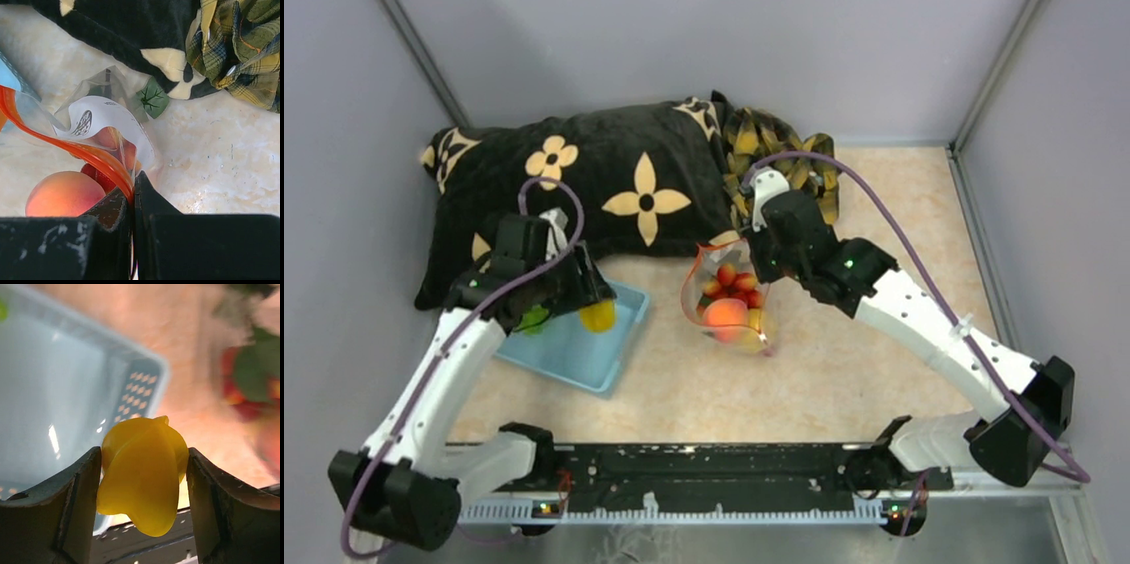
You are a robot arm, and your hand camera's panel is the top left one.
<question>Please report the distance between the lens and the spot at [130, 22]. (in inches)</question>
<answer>11 inches</answer>
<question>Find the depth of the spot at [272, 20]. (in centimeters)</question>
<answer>23 centimeters</answer>
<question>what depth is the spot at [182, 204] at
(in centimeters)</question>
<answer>37 centimeters</answer>
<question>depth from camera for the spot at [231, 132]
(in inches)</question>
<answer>15 inches</answer>
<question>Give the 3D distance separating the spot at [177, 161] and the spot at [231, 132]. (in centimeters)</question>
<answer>10 centimeters</answer>
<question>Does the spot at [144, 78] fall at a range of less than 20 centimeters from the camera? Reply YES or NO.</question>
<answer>NO</answer>
